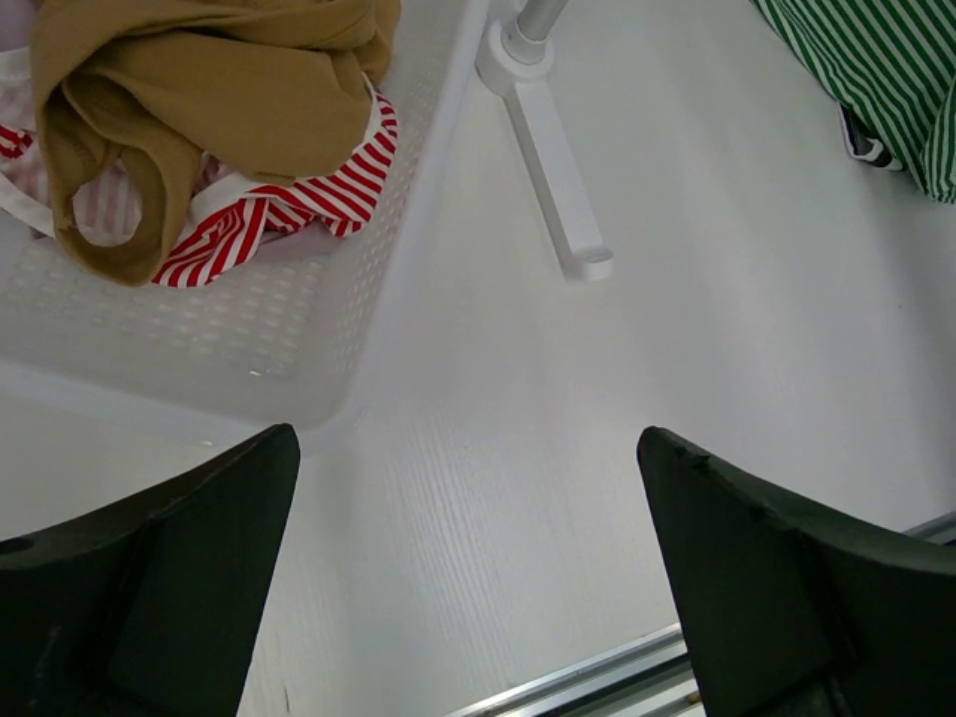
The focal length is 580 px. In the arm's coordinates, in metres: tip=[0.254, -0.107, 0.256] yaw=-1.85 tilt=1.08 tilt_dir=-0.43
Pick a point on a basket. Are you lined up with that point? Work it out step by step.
Basket: pixel (274, 344)
Where the gripper would land if lowered vertically: (372, 462)
Error right in the picture ≈ -0.067 m
Error up in the picture ≈ 0.074 m
Picture right, in the arm's axes = (cos(yaw), sin(yaw)) = (cos(-1.85), sin(-1.85)) = (-0.276, -0.961)
Picture up, in the arm's axes = (-sin(yaw), cos(yaw)) = (0.961, -0.276)
Move = error right × picture right + error up × picture up = -0.067 × (-0.276, -0.961) + 0.074 × (0.961, -0.276) = (0.090, 0.044) m
New position = tip + move = (0.254, -0.107) + (0.090, 0.044) = (0.344, -0.063) m
Length of the move = √(0.090² + 0.044²) = 0.100 m
Lined up (within 0.02 m)? 0.100 ≥ 0.02, so no
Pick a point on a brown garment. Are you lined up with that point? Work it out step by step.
Brown garment: pixel (144, 82)
Where the gripper would land if lowered vertically: (372, 462)
Error right in the picture ≈ -0.123 m
Error up in the picture ≈ 0.163 m
Picture right, in the arm's axes = (cos(yaw), sin(yaw)) = (cos(-1.85), sin(-1.85)) = (-0.276, -0.961)
Picture up, in the arm's axes = (-sin(yaw), cos(yaw)) = (0.961, -0.276)
Move = error right × picture right + error up × picture up = -0.123 × (-0.276, -0.961) + 0.163 × (0.961, -0.276) = (0.191, 0.073) m
New position = tip + move = (0.254, -0.107) + (0.191, 0.073) = (0.445, -0.034) m
Length of the move = √(0.191² + 0.073²) = 0.204 m
Lined up (within 0.02 m)? 0.204 ≥ 0.02, so no
